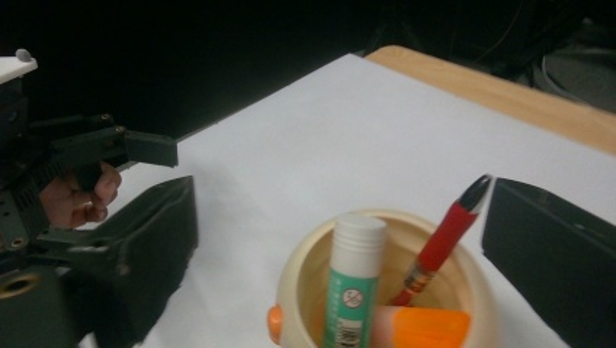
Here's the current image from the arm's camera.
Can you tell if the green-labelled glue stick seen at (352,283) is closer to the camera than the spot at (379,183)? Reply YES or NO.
YES.

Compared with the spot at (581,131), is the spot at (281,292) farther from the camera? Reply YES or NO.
NO.

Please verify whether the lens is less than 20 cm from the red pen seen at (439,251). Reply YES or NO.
YES.

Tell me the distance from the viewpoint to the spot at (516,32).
About 125.6 cm.

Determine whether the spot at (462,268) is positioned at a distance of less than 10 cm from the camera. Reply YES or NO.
NO.

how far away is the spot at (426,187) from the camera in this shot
About 30.5 cm.

